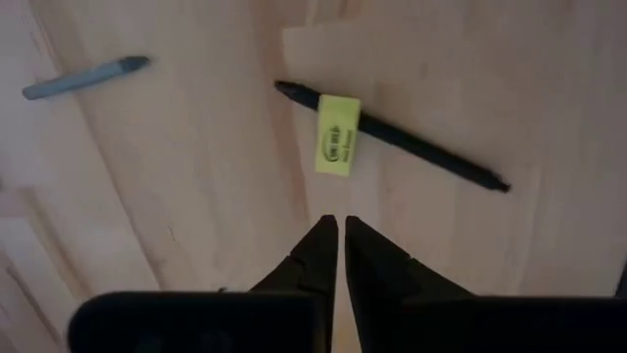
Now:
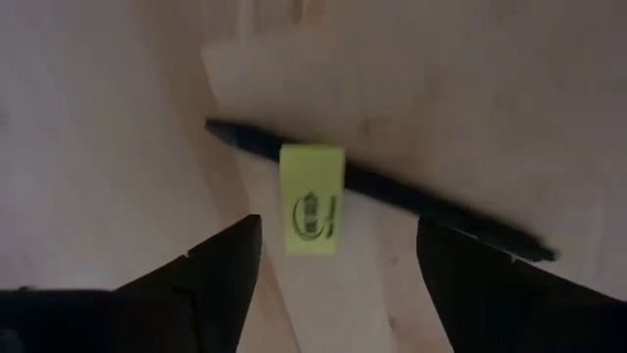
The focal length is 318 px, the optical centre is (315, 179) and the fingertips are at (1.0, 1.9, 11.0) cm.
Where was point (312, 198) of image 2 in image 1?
[336, 130]
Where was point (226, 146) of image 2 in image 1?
[287, 100]
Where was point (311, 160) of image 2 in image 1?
[337, 103]
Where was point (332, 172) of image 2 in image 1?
[350, 113]
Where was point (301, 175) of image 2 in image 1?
[330, 113]
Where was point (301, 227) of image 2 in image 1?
[327, 153]
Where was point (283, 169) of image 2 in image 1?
[320, 113]
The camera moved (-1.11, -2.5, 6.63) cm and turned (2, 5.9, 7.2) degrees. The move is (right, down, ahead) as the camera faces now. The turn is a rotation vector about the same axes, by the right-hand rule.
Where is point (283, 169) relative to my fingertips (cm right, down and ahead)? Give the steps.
Same point in image 1: (320, 113)
Lens distortion: small
Without the rotation = (320, 113) rotated by (-2, -5.9, -7.2) degrees = (280, 126)
Shift in y = 126 - 169 = -43 px
Pixels from centre = 126 - 179 = -53 px
Depth = (focal length * move down - pixels from centre * move ahead) / shift = (318 * (-2.5) - (-53) * 6.63) / (-43) = (-795 - (-351.39)) / (-43) = -443.61 / (-43) = 10.3 cm
Right of the camera = (x - centre x) * depth / focal length = (283 - 315) * 10.3 / 318 = -1.0 cm
Down from the camera = (y - centre y) * depth / focal length = (169 - 179) * 10.3 / 318 = -0.3 cm
From the fingertips = (right, down, depth) - fingertips = (-1.0, -0.3, 10.3) - (1.0, 1.9, 11.0) = (-2.0, -2.2, -0.7) cm
Is that point where the fingertips would close? no
